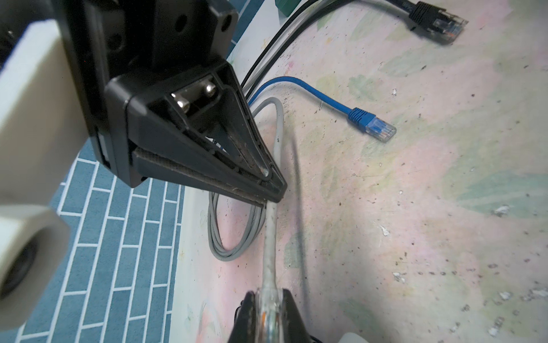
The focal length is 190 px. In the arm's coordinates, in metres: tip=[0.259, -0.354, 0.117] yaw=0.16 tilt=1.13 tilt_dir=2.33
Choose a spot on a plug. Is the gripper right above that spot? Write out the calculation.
Plug: pixel (366, 120)
Where the gripper would land: (364, 285)
Error right in the picture ~ 0.034 m
Error up in the picture ~ 0.127 m
Picture right, in the arm's axes = (cos(yaw), sin(yaw)) = (cos(0.16), sin(0.16)) = (0.987, 0.159)
Picture up, in the arm's axes = (-sin(yaw), cos(yaw)) = (-0.159, 0.987)
Move = error right * picture right + error up * picture up = 0.034 * (0.987, 0.159) + 0.127 * (-0.159, 0.987) = (0.013, 0.131) m
Target = tip + move = (0.259, -0.354) + (0.013, 0.131) = (0.272, -0.223) m
Distance to move = sqrt(0.013**2 + 0.131**2) = 0.132 m
Lined up (within 0.02 m)? 0.132 >= 0.02, so no
